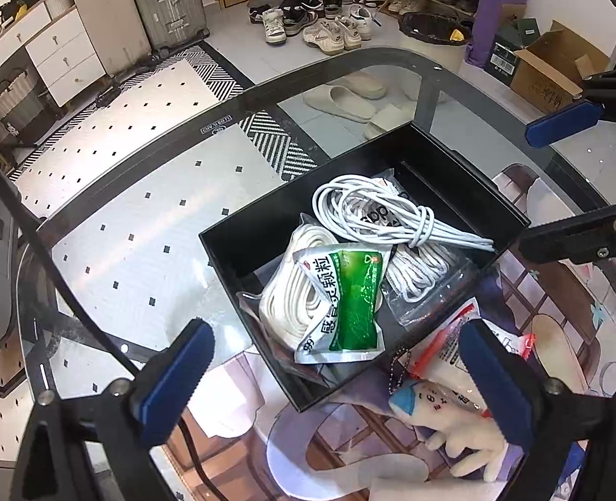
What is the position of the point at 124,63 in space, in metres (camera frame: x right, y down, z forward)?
(-1.064, -1.013, 1.236)

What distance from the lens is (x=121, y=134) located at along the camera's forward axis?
3.431 ft

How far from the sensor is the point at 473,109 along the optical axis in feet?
1.15

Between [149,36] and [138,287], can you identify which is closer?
[138,287]

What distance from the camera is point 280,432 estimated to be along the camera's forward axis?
18.6 cm

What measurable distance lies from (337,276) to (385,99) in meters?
0.96

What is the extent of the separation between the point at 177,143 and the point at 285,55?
1.11 metres

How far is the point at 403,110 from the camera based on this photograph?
87.5 centimetres

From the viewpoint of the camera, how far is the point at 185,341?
97mm

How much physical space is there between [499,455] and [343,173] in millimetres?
226

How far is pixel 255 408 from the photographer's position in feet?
0.64

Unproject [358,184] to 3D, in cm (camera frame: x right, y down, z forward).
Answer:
(3.3, -4.4, 19.7)

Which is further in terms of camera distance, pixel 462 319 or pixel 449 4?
pixel 449 4

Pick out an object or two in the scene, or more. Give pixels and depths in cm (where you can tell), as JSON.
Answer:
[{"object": "glass counter", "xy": [151, 213]}, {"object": "rigid black box", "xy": [438, 154], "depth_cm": 19.9}, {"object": "glossy green sachet", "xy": [354, 303], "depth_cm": 19.9}, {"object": "coiled white cable", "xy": [379, 213]}, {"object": "fuzzy plush toy", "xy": [447, 427], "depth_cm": 15.3}]

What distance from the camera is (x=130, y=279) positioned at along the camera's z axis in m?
0.74

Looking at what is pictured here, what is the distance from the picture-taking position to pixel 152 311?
2.299 feet

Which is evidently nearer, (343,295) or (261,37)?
(343,295)

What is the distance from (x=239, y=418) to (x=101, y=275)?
2.641 feet
